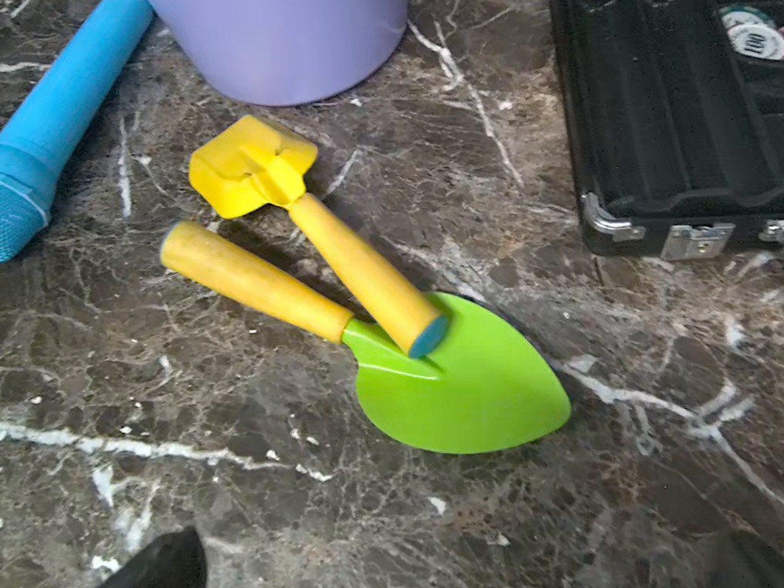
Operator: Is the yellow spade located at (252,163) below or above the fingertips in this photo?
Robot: above
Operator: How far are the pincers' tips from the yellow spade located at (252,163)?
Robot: approx. 25.2cm
